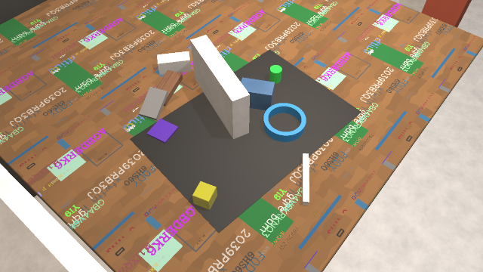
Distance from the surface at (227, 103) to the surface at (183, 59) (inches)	9 in
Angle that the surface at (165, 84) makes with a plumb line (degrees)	90 deg
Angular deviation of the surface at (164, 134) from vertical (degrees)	89 deg
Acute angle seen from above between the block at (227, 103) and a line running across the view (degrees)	62 deg
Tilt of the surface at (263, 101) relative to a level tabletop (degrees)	90 deg
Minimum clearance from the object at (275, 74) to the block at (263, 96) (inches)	2 in
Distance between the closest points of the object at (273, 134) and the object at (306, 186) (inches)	2 in
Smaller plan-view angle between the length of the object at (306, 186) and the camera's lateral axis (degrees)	85 deg
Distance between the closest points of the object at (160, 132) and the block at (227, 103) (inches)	4 in
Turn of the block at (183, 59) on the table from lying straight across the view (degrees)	10 deg
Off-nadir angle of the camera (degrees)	37 deg
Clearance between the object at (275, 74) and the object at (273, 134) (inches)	3 in
